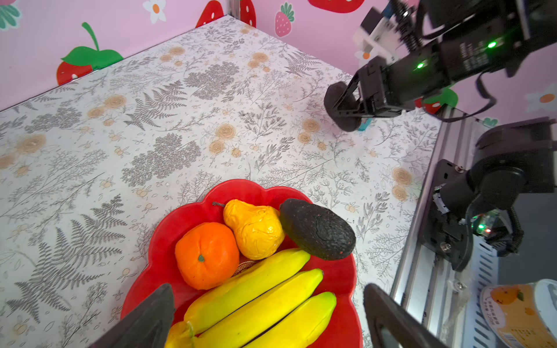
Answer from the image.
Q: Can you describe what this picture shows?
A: A red dish of fruit, some of which looks artificial, sits on a table with a fern-patterned surface, while a black robotic gripper holds a dark object at the upper right.
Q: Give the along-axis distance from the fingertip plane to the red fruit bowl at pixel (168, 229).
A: 5.1 inches.
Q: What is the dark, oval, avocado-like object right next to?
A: It is right next to the yellow pear-shaped fruit.
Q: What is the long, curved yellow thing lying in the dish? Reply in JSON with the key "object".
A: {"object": "banana"}
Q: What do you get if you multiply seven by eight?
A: Seven times eight is fifty-six.
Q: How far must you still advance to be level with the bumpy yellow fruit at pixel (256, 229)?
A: 4.6 inches.
